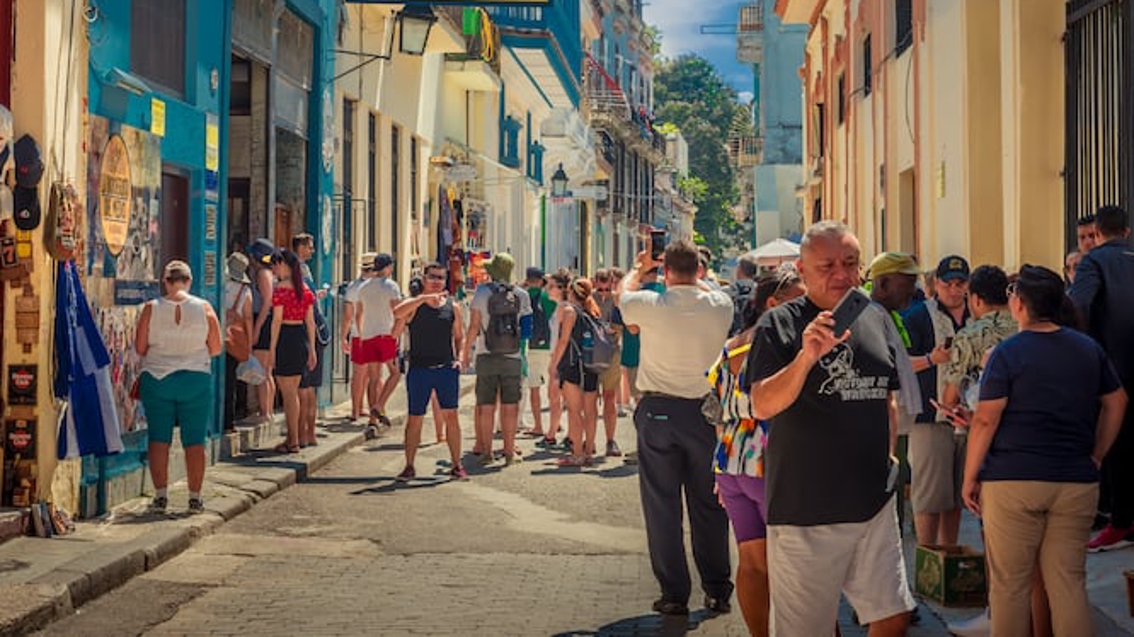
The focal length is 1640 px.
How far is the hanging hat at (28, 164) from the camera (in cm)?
939.1
